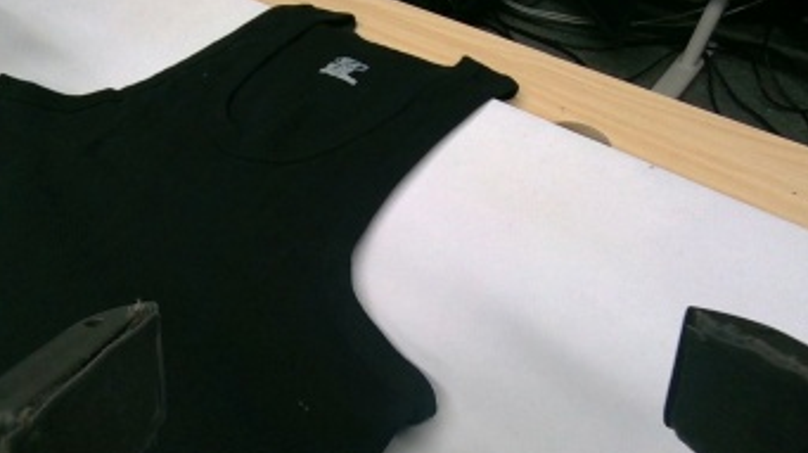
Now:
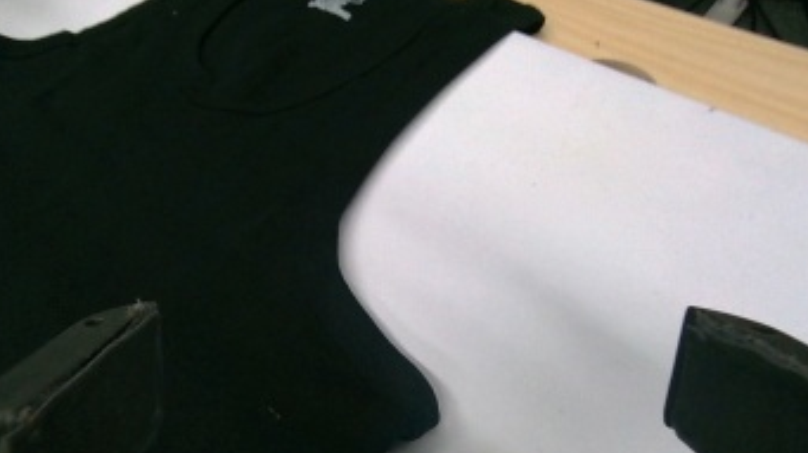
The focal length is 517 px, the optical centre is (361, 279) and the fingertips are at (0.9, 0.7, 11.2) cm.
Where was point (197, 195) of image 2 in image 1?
[231, 230]
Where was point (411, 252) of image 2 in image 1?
[411, 279]
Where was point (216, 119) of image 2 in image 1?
[245, 167]
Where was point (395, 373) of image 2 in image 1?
[400, 373]
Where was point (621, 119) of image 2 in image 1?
[580, 173]
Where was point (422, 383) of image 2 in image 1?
[423, 381]
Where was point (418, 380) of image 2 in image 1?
[418, 379]
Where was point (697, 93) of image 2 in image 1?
[641, 152]
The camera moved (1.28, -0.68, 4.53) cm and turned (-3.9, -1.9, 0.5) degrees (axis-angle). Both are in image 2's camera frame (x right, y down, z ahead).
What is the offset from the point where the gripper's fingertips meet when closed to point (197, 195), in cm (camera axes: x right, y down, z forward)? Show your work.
In image 1: (231, 230)
Lens distortion: small
Corrected for the turn = (231, 230) rotated by (3.9, 1.9, -0.5) degrees = (247, 196)
Disparity in x = 247 - 197 = 50 px
Pixels from centre = 247 - 361 = -114 px
Depth = (focal length · move right - pixels from centre · move ahead) / disparity = (517 · 1.28 - (-114) · 4.53) / 50 = (661.76 - (-516.42)) / 50 = 1178.18 / 50 = 23.6 cm
Right of the camera = (x - centre x) · depth / focal length = (197 - 361) · 23.6 / 517 = -7.5 cm
Down from the camera = (y - centre y) · depth / focal length = (195 - 279) · 23.6 / 517 = -3.8 cm
From the fingertips = (right, down, depth) - fingertips = (-7.5, -3.8, 23.6) - (0.9, 0.7, 11.2) = (-8.4, -4.5, 12.4) cm
Between the fingers? no
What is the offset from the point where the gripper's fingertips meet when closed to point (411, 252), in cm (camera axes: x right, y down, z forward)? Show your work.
In image 1: (411, 279)
Lens distortion: small
Corrected for the turn = (411, 279) rotated by (3.9, 1.9, -0.5) degrees = (428, 243)
Disparity in x = 428 - 411 = 17 px
Pixels from centre = 428 - 361 = 67 px
Depth = (focal length · move right - pixels from centre · move ahead) / disparity = (517 · 1.28 - 67 · 4.53) / 17 = (661.76 - 303.51) / 17 = 358.25 / 17 = 21.1 cm
Right of the camera = (x - centre x) · depth / focal length = (411 - 361) · 21.1 / 517 = 2.0 cm
Down from the camera = (y - centre y) · depth / focal length = (252 - 279) · 21.1 / 517 = -1.1 cm
From the fingertips = (right, down, depth) - fingertips = (2.0, -1.1, 21.1) - (0.9, 0.7, 11.2) = (1.1, -1.8, 9.9) cm
Between the fingers? no
